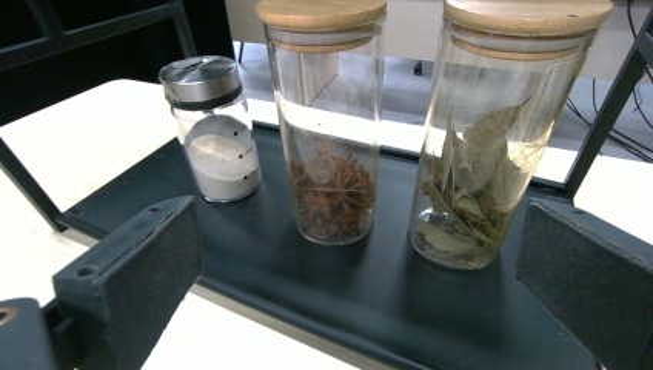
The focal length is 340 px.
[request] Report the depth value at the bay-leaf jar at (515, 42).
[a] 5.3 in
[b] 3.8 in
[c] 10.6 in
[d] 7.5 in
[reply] a
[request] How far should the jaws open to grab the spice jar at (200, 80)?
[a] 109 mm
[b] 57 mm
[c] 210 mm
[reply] b
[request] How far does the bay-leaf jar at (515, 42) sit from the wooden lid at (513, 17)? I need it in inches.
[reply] 0.4 in
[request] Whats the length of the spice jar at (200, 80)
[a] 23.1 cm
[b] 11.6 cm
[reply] b
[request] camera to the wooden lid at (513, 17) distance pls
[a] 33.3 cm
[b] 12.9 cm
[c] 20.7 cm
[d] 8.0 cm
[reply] b
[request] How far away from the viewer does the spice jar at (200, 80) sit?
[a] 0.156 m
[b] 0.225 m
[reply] b
